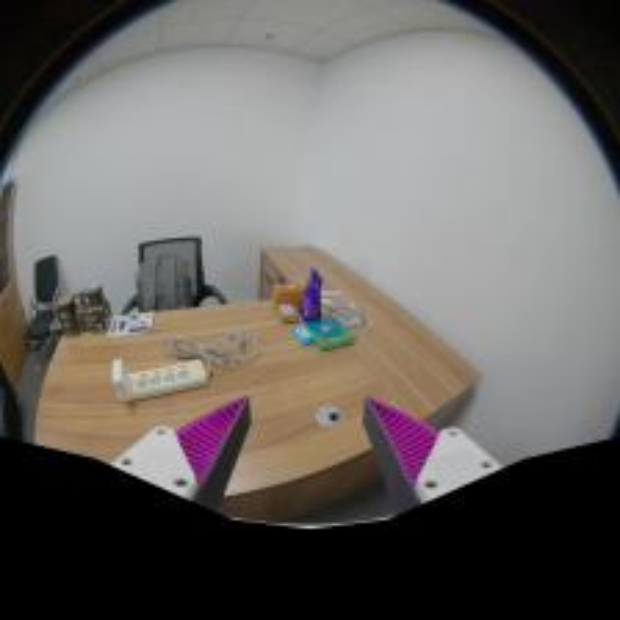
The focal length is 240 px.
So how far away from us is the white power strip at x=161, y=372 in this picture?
about 21.3 in

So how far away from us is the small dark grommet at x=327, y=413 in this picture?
about 22.5 in

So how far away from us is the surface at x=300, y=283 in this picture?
about 48.5 in

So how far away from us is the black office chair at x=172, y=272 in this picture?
about 45.0 in

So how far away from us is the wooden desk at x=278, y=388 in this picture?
about 24.6 in

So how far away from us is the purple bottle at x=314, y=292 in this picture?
about 34.8 in

